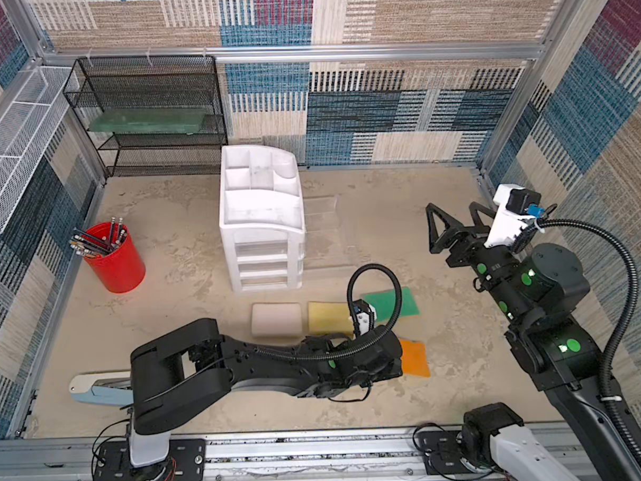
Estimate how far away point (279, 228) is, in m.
0.775
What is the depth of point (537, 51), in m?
0.964
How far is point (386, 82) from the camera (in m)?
1.058
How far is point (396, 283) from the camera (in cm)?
65.5
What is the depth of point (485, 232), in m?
0.575
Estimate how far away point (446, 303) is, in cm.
94.9
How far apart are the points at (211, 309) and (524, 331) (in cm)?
65.1
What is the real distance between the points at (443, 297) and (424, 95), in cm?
53.9
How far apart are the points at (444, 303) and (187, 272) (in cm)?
63.1
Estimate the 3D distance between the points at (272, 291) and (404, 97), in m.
0.631
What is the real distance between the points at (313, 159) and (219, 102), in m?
0.356
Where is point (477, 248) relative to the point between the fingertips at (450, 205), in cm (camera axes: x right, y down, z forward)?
0.4, 6.3, -8.2
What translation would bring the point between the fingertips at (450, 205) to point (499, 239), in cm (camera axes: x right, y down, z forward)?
3.5, 5.0, -8.5
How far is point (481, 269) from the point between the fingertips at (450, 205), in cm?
12.8
